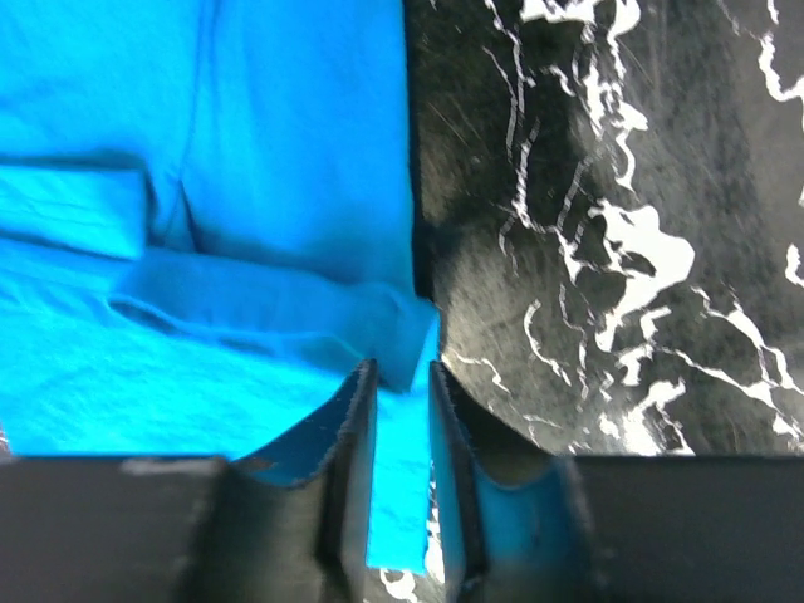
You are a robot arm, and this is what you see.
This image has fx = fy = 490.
- Am I, at my fingertips, closer than 0.2 metres to the blue cloth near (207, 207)? Format: JSON
- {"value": true}
